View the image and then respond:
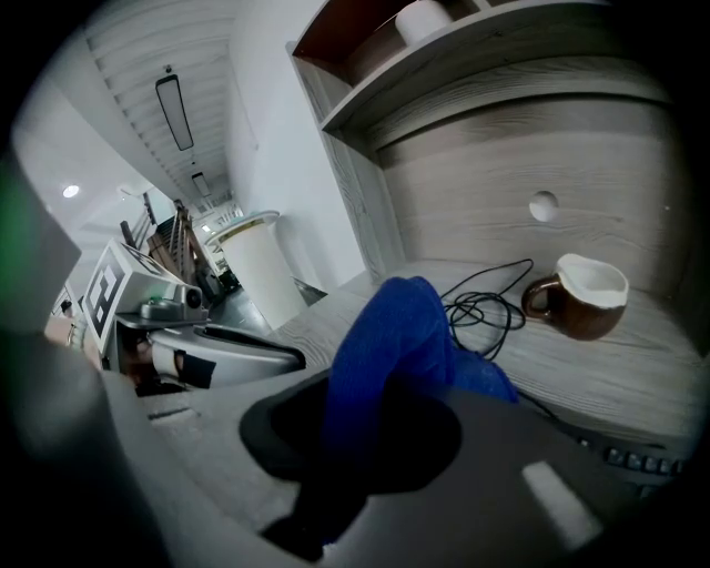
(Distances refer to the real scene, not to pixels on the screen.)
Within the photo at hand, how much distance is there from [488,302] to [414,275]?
166 mm

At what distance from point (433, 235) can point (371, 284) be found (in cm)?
18.2

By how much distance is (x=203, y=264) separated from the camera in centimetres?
255.5

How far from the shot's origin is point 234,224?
2.154 feet

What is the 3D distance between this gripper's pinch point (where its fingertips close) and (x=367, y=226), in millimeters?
300

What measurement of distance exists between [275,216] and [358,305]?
1.049 m

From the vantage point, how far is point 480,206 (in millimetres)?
248

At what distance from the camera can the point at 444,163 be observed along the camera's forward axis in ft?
0.824

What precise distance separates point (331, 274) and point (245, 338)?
95.2 cm

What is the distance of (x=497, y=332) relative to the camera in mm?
156

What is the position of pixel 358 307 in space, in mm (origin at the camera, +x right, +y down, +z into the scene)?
(4, 43, 309)

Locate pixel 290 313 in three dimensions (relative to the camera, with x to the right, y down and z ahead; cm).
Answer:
(-43.6, 18.7, 104.4)

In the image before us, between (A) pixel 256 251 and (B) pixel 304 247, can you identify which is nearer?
(A) pixel 256 251

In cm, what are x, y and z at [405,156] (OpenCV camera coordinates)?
(10.3, -27.0, 29.5)

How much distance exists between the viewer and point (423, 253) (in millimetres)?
398

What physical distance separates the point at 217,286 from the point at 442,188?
146.38 inches

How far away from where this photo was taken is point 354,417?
68 mm

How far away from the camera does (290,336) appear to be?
0.296 metres

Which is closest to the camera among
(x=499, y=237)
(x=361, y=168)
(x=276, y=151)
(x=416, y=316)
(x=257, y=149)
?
(x=416, y=316)

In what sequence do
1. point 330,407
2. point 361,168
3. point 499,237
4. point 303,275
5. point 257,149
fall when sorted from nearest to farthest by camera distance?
point 330,407 < point 499,237 < point 361,168 < point 257,149 < point 303,275

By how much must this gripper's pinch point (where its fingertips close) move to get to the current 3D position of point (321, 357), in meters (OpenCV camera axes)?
(-0.044, 0.051, 0.119)

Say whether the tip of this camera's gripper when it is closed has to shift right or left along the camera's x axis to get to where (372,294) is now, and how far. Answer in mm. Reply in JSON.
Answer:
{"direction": "right", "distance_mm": 38}

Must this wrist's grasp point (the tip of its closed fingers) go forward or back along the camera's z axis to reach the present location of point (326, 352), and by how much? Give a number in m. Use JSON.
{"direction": "forward", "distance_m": 0.126}

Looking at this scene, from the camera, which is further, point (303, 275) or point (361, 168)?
point (303, 275)

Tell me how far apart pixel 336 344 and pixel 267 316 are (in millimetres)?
964

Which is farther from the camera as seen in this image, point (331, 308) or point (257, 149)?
point (257, 149)

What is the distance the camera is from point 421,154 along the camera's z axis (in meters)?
0.271
